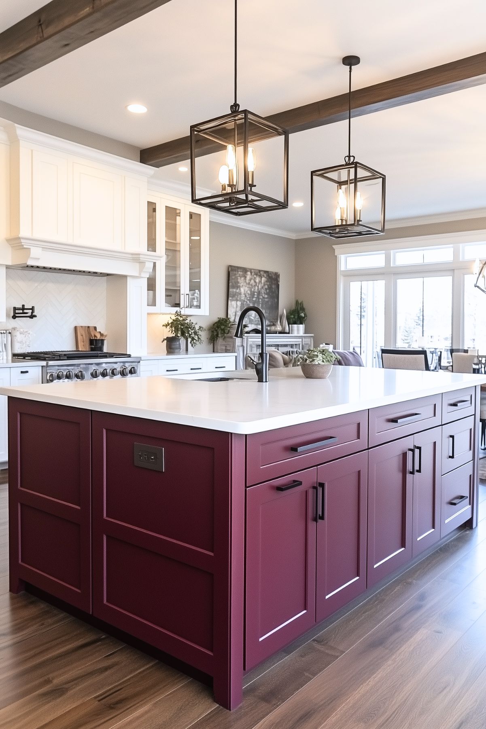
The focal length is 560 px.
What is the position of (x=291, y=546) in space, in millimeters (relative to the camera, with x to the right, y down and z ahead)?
(162, 612, 1875)

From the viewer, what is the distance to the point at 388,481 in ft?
8.02

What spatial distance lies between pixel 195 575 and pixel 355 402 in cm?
86

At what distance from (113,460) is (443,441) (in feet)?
5.94

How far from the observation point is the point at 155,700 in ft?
5.59

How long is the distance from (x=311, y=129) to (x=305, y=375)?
249 centimetres

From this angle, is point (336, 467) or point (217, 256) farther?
point (217, 256)

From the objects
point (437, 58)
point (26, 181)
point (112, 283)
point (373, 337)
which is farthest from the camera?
point (373, 337)

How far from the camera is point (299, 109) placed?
4297mm

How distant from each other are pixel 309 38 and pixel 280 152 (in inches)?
74.6

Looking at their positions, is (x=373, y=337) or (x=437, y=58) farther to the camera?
(x=373, y=337)

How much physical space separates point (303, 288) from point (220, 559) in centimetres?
806

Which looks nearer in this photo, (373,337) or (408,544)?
(408,544)

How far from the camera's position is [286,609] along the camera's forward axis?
6.15ft

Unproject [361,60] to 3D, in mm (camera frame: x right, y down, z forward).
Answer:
(756, -1939, 3553)

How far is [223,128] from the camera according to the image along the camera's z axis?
235 cm

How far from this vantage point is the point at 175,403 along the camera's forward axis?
6.53ft

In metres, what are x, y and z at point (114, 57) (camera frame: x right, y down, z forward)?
(-0.81, -1.94, 3.52)

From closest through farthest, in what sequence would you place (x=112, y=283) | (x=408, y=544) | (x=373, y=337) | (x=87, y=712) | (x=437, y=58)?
(x=87, y=712), (x=408, y=544), (x=437, y=58), (x=112, y=283), (x=373, y=337)

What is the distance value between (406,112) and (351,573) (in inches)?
140

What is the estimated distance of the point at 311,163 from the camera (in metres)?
5.53

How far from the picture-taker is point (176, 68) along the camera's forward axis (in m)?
3.66

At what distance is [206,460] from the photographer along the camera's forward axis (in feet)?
5.64
